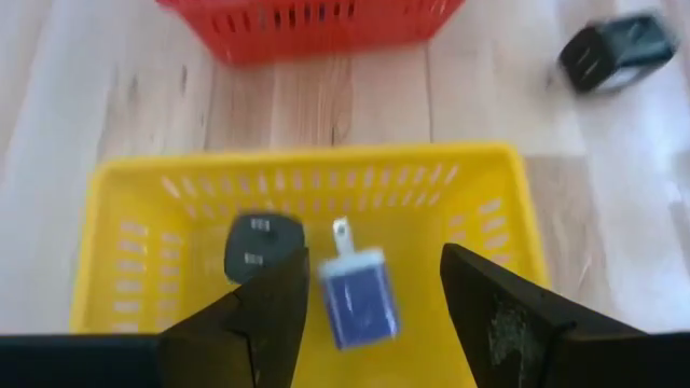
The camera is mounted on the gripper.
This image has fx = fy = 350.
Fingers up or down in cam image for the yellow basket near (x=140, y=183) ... up
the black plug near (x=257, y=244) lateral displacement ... 4.4 centimetres to the left
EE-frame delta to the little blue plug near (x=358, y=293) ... 0.6 centimetres to the left, 2.6 centimetres down, 1.8 centimetres forward
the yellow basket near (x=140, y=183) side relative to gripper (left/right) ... left
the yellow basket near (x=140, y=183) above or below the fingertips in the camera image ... above
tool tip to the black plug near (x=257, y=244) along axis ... 2.1 centimetres
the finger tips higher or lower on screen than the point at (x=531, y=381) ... higher
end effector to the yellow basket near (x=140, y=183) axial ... 2.4 centimetres
